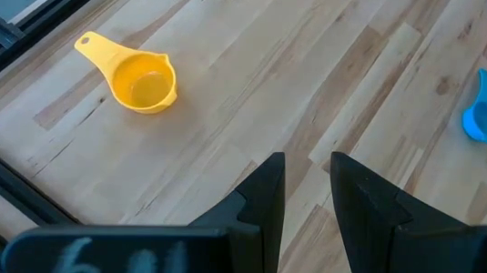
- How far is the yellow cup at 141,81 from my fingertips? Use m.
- 0.334 m.
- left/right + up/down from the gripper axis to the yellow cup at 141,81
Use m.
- 0.193 m to the left, 0.032 m down.
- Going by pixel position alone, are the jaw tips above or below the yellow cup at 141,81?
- Below.
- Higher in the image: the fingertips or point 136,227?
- The fingertips.
